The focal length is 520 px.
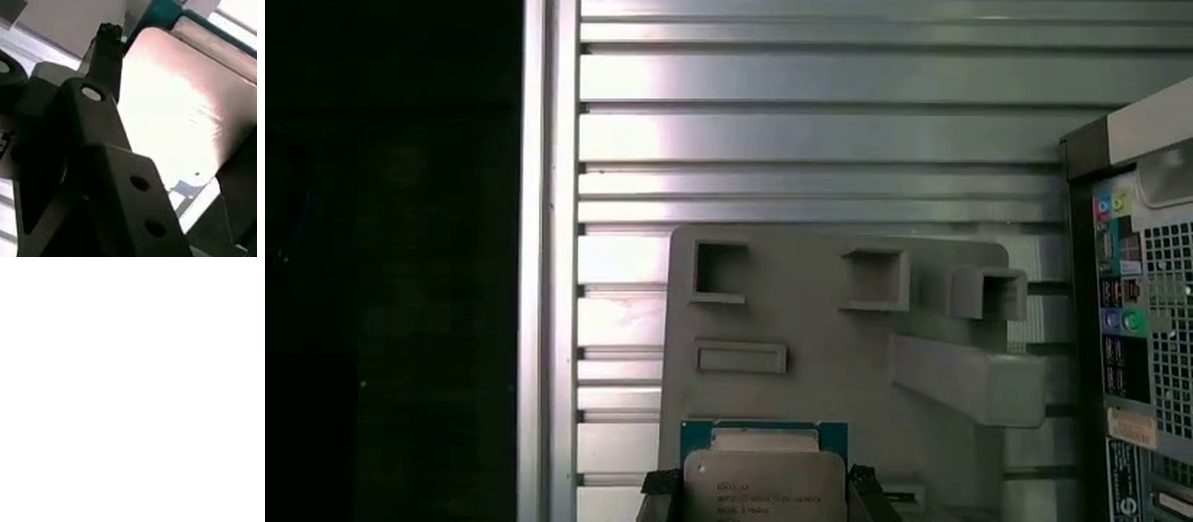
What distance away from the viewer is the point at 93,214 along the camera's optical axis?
0.082m

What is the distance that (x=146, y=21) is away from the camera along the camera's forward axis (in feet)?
0.439

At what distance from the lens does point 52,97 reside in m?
0.111

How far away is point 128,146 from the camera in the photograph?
97mm

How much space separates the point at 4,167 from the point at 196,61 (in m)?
0.058

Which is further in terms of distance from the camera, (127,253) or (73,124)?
(73,124)

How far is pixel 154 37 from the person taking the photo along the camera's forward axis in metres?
0.133

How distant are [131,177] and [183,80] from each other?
59mm

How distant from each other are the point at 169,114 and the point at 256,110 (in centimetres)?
2.4

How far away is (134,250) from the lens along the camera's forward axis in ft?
0.233

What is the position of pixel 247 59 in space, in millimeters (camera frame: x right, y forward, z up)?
(32, 137, 18)

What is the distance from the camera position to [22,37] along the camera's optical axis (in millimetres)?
375

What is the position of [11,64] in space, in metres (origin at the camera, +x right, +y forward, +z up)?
(-0.024, 0.108, 0.013)

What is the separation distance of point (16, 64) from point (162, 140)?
0.055m

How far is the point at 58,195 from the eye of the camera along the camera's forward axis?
0.095 metres

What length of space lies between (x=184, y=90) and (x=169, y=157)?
2.3cm

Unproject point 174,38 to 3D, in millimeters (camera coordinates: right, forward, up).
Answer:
(12, 133, 23)

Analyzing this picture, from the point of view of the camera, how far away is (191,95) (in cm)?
14.1
